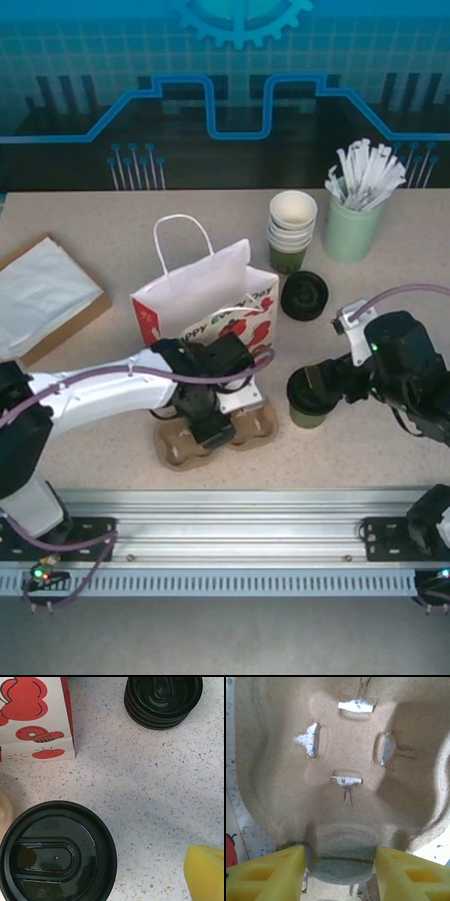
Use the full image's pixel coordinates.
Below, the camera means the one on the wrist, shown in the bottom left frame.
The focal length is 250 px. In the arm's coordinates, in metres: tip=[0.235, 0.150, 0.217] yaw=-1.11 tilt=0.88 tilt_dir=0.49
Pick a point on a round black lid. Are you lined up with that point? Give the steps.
Round black lid: pixel (57, 858)
Spot straight below the gripper: (88, 866)
Offset right in the image ≈ -0.023 m
Offset up in the image ≈ 0.006 m
Image right, in the arm's axes = (cos(yaw), sin(yaw)) = (cos(-1.11), sin(-1.11)) = (0.445, -0.896)
Image up, in the arm's axes = (-sin(yaw), cos(yaw)) = (0.896, 0.445)
Move = offset right · image right + offset up · image up = -0.023 · (0.445, -0.896) + 0.006 · (0.896, 0.445) = (-0.005, 0.023) m
Goal = tip + move = (0.235, 0.150) + (-0.005, 0.023) = (0.230, 0.173) m
Length of the move = √((-0.005)² + 0.023²) = 0.024 m
Lined up (within 0.02 m)? 0.024 ≥ 0.02, so no
